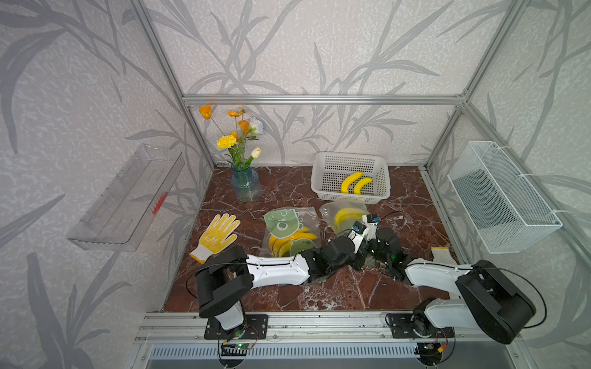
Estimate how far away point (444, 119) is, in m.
1.060
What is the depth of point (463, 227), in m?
1.013
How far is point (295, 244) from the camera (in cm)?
90.0
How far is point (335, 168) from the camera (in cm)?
118.9
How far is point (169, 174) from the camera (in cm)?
71.1
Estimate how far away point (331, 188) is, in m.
1.127
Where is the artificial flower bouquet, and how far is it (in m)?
(235, 143), 0.879 m
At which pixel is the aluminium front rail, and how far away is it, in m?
(156, 327), 0.760 m
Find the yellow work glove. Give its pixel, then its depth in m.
(219, 235), 0.958 m
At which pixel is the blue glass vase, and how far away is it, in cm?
(246, 184), 100.3 cm
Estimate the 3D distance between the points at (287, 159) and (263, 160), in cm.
13.9
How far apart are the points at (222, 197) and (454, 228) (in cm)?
110.3
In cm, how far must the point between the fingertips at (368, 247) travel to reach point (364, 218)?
10.3
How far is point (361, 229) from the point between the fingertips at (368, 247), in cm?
14.0
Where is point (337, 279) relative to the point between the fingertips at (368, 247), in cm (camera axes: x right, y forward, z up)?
-9.9, 7.4, -14.0
